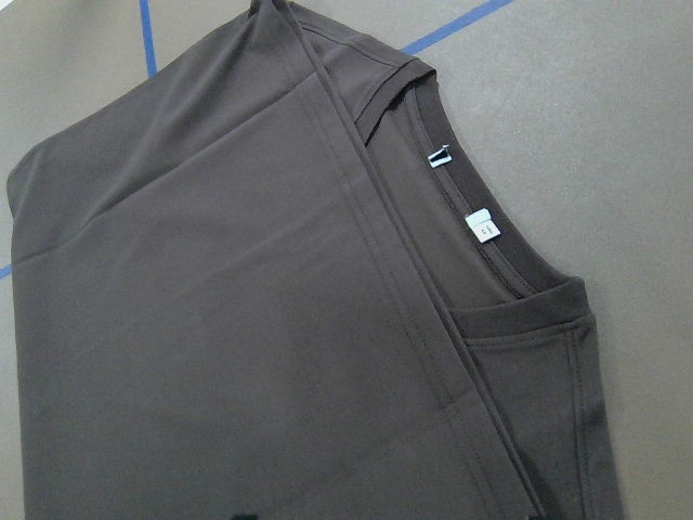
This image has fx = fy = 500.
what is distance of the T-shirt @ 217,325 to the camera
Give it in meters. About 0.336 meters from the camera.
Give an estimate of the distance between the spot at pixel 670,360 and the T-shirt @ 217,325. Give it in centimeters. Looks like 25.9 centimeters.
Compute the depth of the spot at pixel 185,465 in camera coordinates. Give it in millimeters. About 309 millimeters.
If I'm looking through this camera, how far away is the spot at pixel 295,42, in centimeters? I'd say 39.8 centimeters.
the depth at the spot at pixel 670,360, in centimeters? The depth is 23.0 centimeters.
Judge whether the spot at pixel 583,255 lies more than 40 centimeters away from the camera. No
